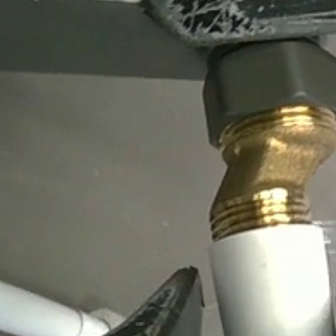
How far is it from the white hose at column 274, row 295 over to the surface at column 278, row 67?
A. 7.9 cm
B. 4.5 cm
Answer: B
What's the depth to the white hose at column 274, row 295?
A. 11.6 cm
B. 6.3 cm
Answer: A
What's the distance between the surface at column 326, row 168 and the surface at column 105, row 195?
A. 9.9 cm
B. 46.8 cm
C. 4.6 cm
D. 21.6 cm
Answer: D
Camera distance of the surface at column 298, row 40?
A. 13.6 cm
B. 27.8 cm
Answer: A
In this picture, how far from the camera is the surface at column 7, row 195?
A. 23.4 cm
B. 10.8 cm
Answer: A
distance camera the surface at column 292, row 198
A. 12.4 cm
B. 22.1 cm
C. 39.4 cm
Answer: A
I want the depth gap: how far behind the surface at column 105, row 195 is the surface at column 326, row 168?
A. 8.2 cm
B. 17.2 cm
Answer: B
Find the depth of the surface at column 259, row 328.
A. 23.2 cm
B. 11.5 cm
Answer: B
